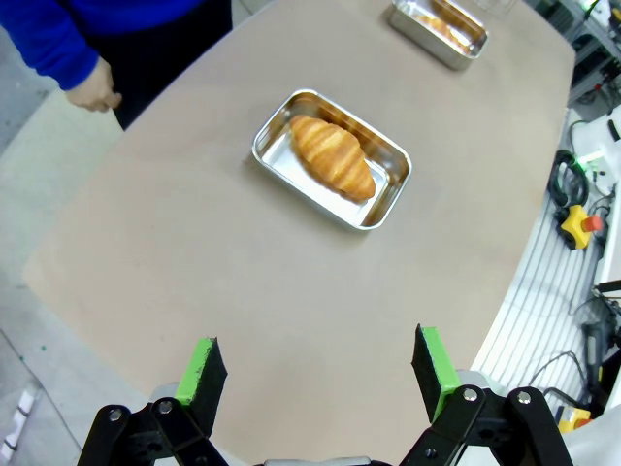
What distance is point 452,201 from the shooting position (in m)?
0.50

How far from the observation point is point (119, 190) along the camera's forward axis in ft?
1.38

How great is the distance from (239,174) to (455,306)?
1.155 ft

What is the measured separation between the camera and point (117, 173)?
0.42 metres

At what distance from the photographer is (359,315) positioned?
445 mm

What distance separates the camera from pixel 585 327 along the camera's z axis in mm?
673

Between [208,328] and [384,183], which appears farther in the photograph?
[384,183]

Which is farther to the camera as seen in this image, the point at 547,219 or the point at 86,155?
the point at 86,155

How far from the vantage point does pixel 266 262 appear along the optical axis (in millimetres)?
438

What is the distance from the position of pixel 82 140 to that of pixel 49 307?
127.8 cm

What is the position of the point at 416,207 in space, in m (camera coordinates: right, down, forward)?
(0.152, -0.045, 0.490)

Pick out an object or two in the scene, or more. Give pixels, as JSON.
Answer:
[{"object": "container", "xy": [276, 165]}]

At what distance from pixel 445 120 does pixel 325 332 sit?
1.267ft

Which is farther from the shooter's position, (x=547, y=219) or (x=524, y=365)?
(x=547, y=219)

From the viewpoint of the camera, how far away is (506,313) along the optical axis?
64.0 centimetres

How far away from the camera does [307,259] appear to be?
17.60 inches

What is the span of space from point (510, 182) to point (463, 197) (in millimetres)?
117

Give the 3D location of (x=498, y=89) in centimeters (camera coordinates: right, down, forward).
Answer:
(36.5, -28.9, 57.7)
